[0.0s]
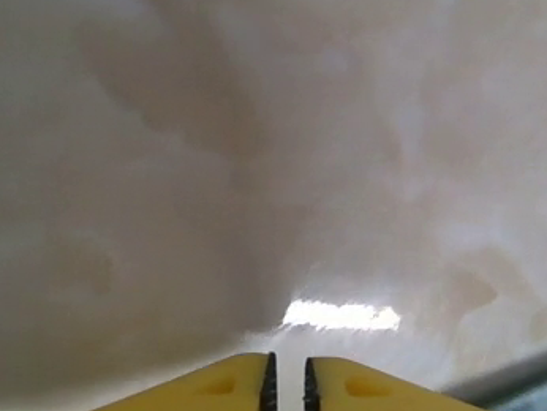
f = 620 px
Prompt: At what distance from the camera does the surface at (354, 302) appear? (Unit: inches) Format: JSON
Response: {"value_in": 4.2}

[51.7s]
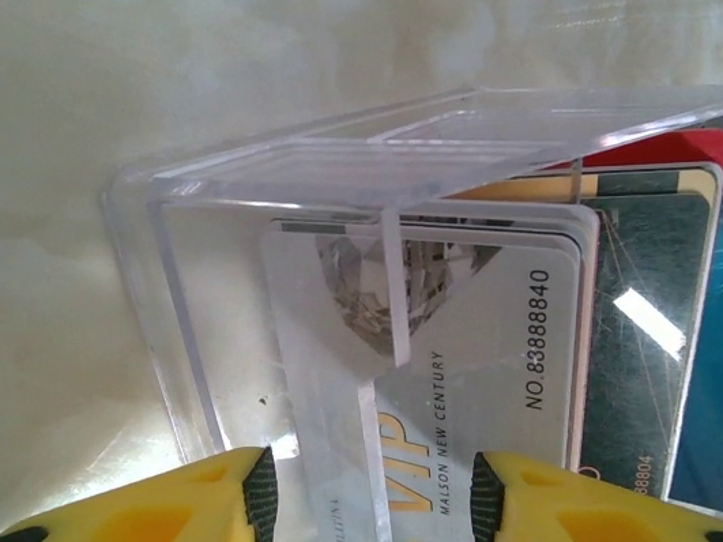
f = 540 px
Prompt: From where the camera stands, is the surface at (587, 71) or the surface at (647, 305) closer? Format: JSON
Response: {"value": "surface at (647, 305)"}

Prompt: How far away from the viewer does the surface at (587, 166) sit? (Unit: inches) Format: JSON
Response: {"value_in": 3.6}

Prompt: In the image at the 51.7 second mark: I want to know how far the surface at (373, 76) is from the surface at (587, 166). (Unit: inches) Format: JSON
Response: {"value_in": 1.9}

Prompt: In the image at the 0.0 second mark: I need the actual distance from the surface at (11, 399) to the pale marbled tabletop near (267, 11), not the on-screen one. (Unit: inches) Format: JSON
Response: {"value_in": 2.7}

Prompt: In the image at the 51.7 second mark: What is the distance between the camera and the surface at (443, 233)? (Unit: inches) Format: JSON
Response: {"value_in": 3.2}

